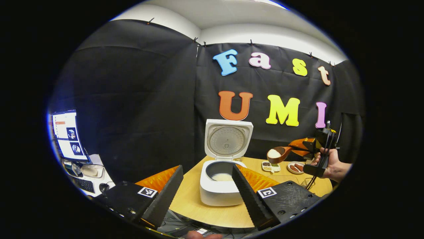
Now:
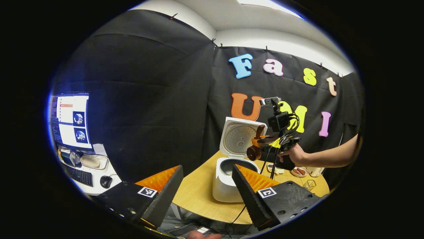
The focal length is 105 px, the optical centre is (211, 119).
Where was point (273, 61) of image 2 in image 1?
[259, 55]
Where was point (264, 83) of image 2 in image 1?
[251, 78]
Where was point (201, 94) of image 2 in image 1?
[187, 95]
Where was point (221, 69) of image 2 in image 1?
[206, 68]
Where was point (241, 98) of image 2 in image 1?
[228, 96]
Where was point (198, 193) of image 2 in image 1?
[187, 196]
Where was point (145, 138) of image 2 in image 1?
[136, 145]
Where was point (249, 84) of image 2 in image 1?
[236, 80]
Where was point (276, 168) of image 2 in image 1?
[271, 166]
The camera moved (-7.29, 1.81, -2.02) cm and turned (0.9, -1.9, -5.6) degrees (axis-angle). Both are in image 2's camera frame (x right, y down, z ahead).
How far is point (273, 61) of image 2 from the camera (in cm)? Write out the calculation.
Match in image 1: (259, 55)
Lens distortion: too large to triangulate
Estimated depth ≈ 80.1 cm
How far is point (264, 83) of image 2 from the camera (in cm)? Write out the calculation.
Match in image 1: (251, 78)
Lens distortion: too large to triangulate
Estimated depth ≈ 86.5 cm
